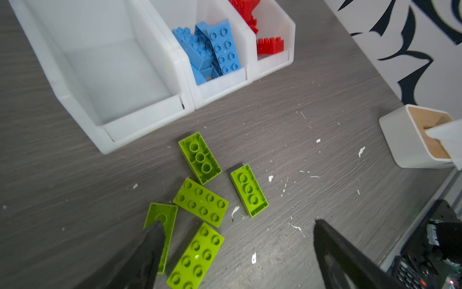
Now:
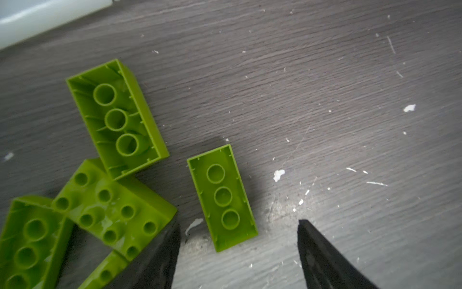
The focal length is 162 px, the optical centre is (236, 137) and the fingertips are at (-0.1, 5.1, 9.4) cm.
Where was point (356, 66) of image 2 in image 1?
[291, 125]
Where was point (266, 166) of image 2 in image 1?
[264, 174]
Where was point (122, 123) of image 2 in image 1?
[202, 158]
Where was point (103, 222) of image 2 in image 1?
[199, 205]
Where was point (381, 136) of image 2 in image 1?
[310, 154]
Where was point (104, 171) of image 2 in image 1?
[197, 181]
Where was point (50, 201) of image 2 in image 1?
[171, 200]
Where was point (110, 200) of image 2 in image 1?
[201, 194]
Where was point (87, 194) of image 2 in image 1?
[190, 192]
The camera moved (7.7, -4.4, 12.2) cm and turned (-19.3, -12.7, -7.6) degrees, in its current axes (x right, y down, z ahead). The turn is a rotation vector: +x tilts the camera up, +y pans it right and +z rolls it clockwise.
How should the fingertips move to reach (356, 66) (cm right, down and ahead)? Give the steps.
Match in image 1: (291, 125)
Lens distortion: small
Without the rotation = (291, 125) rotated by (19.3, 12.7, 7.6) degrees = (348, 73)
Parallax in x = 348 - 356 = -8 px, too small to triangulate
Depth by eye: about 14.4 cm
Right of the camera: about 10.6 cm
Down from the camera: about -5.9 cm
From the fingertips = (right, down, depth) - fingertips = (10.6, -5.9, 14.4) - (-0.1, 5.1, 9.4) = (10.7, -11.0, 5.0) cm
Between the fingers? no
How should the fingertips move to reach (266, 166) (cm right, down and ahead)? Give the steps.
Match in image 1: (264, 174)
Lens distortion: small
Without the rotation = (264, 174) rotated by (19.3, 12.7, 7.6) degrees = (300, 125)
Parallax in y = 125 - 166 = -41 px
Pixels from centre = 125 - 137 = -12 px
Depth = (focal length * move down - pixels from centre * move ahead) / parallax = (162 * (-4.4) - (-12) * 12.2) / (-41) = (-712.8 - (-146.4)) / (-41) = -566.4 / (-41) = 13.8 cm
Right of the camera: about 2.5 cm
Down from the camera: about 2.3 cm
From the fingertips = (right, down, depth) - fingertips = (2.5, 2.3, 13.8) - (-0.1, 5.1, 9.4) = (2.6, -2.8, 4.4) cm
Between the fingers? no
